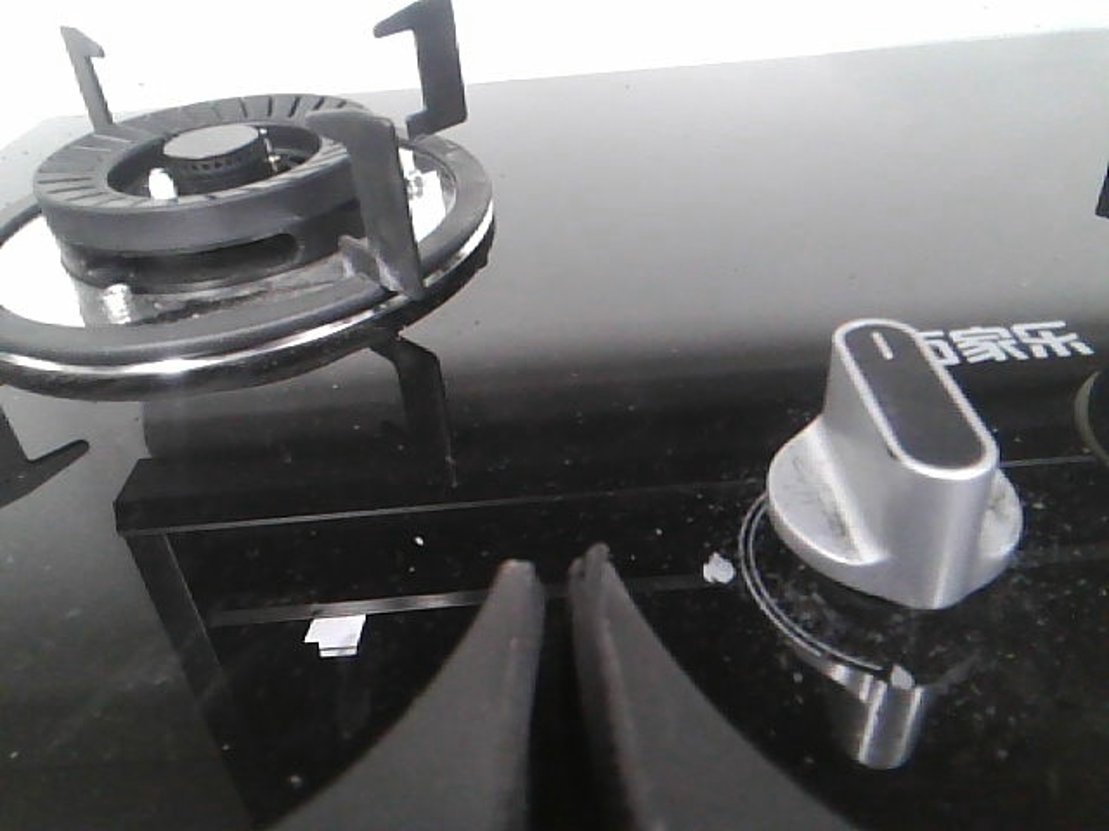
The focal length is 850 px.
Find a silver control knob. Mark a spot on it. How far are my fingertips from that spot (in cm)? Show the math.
Where the fingertips would meet: at (552, 623), depth ≈ 11.6 cm
Silver control knob: at (896, 473), depth ≈ 13.3 cm
Ahead = object depth - fingertip depth = 13.3 - 11.6 = 1.7 cm
Right of the fingertips ≈ 5.3 cm
Down from the fingertips ≈ -1.9 cm
Total distance = sqrt(ahead^2 + right^2 + down^2) = sqrt(1.7^2 + 5.3^2 + (-1.9)^2) = 5.9 cm
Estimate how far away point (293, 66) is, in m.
0.541
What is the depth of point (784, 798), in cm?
6.6
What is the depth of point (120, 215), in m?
0.288
